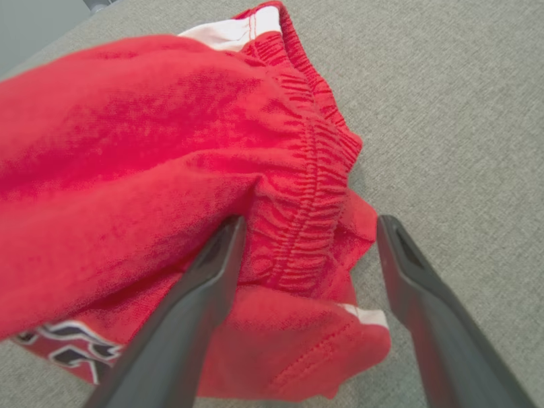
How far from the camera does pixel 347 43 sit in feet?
0.709

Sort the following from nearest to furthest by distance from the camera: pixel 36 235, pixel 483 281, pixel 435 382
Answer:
pixel 435 382, pixel 36 235, pixel 483 281

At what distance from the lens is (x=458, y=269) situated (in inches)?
5.86

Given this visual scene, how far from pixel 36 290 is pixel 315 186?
0.076 meters

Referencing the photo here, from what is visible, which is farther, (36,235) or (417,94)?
(417,94)

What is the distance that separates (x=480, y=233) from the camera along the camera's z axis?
0.503ft

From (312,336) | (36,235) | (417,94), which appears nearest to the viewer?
(36,235)

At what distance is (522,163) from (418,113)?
61mm

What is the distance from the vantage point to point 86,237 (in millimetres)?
85

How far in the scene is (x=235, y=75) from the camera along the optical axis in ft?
0.343

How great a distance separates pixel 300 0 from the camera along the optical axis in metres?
0.246

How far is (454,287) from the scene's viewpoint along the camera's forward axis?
0.146 metres

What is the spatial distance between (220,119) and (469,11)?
21.4 cm

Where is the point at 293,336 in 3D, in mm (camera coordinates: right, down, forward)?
(7, 42, 103)

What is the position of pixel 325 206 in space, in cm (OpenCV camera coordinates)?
(1.7, 0.1, 10.0)

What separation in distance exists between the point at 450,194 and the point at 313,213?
0.102 metres

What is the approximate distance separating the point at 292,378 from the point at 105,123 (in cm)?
9.9

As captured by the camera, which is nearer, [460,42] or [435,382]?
[435,382]

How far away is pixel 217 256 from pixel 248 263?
0.060 feet

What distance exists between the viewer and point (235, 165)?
3.90 inches

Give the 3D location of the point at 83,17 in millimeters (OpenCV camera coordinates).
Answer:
(-309, -309, 558)

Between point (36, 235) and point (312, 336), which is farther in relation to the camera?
point (312, 336)

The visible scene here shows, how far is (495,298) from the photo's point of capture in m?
0.143
